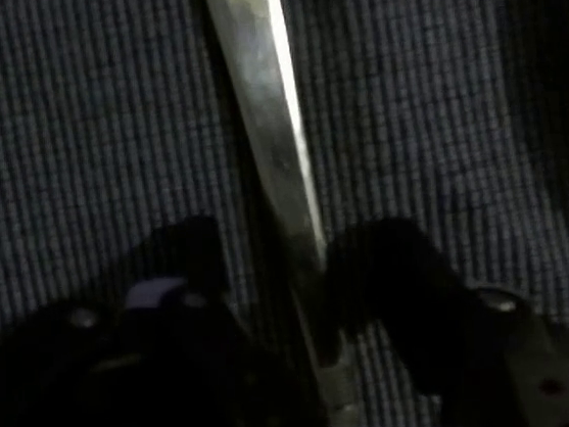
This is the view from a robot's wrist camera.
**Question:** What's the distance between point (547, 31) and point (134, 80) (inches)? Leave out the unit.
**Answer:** 3.5

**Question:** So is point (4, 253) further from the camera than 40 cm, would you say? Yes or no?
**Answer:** No.

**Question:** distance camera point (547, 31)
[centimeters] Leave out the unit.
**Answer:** 16.8

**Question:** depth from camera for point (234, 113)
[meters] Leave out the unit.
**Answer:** 0.166

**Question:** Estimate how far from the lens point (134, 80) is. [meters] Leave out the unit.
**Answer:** 0.163

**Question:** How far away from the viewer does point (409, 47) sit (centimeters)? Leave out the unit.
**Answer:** 16.5

